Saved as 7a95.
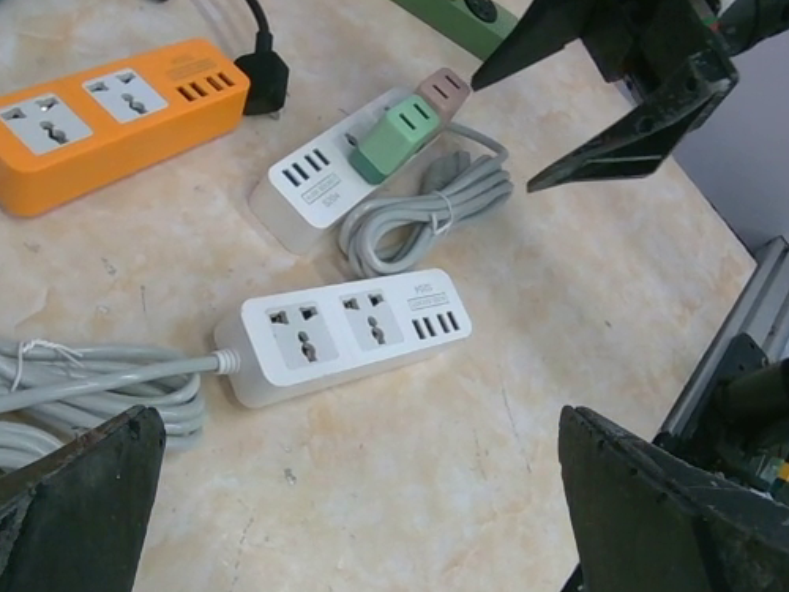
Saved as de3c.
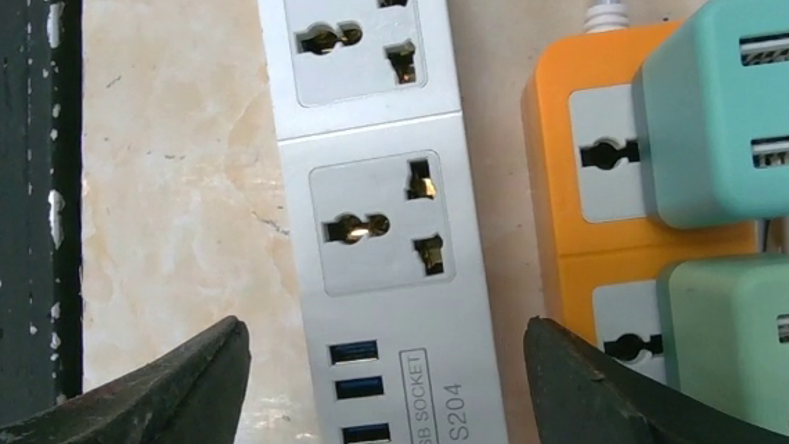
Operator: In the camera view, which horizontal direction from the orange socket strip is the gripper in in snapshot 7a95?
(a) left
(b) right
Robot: b
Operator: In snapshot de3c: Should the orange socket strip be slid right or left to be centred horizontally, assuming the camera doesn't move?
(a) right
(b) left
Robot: b
